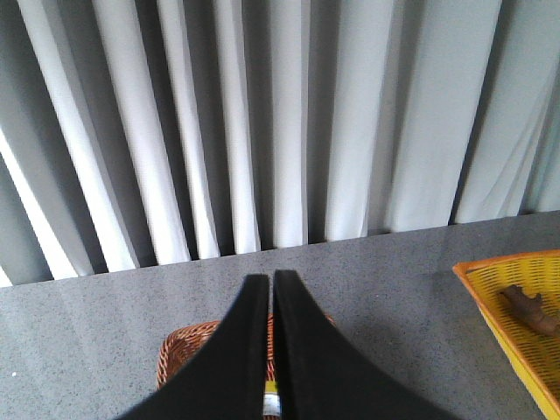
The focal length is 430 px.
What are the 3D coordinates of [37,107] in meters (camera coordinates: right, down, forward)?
(-0.351, -0.121, 0.625)

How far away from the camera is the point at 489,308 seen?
638 millimetres

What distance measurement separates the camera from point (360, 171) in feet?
2.505

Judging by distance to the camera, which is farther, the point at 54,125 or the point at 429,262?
the point at 429,262

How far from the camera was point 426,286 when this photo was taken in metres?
0.752

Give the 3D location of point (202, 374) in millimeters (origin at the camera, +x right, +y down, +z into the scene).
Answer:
(-12, 29, 68)

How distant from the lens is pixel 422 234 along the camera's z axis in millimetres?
869

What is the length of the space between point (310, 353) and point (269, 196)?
2.373 ft

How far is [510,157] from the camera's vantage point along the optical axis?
795 mm

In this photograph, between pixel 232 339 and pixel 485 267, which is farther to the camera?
pixel 485 267

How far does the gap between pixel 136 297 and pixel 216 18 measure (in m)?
0.476

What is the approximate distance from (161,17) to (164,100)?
0.423ft

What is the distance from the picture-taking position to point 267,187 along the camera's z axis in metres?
0.784

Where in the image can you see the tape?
[270,398]

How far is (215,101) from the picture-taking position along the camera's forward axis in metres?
0.665

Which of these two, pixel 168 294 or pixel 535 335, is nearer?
pixel 535 335

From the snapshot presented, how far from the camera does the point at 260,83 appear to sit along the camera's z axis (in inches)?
25.96

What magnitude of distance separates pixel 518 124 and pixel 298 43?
423 mm
